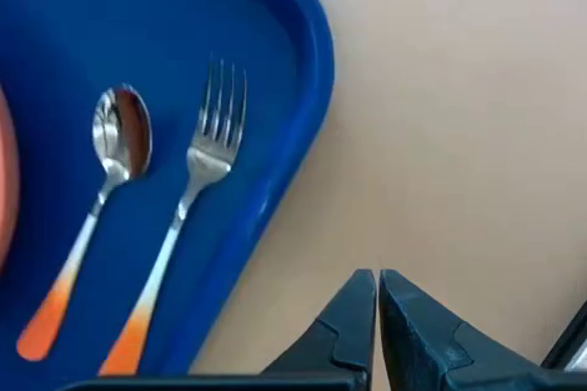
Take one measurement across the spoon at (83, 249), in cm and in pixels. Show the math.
Actual size ≈ 17.7 cm
Edges: (52, 345), (136, 93)
Size in pixels = sqrt((136 - 52)^2 + (345 - 93)^2) = 266 px
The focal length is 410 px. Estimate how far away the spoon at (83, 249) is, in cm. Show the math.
Depth = focal length * actual size / size in pixels = 410 * 17.7 / 266 = 27.3 cm
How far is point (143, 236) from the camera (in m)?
0.260
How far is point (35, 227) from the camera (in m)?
0.258
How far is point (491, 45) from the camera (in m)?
0.254
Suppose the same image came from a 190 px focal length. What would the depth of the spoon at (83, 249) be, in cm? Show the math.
Depth = focal length * actual size / size in pixels = 190 * 17.7 / 266 = 12.6 cm
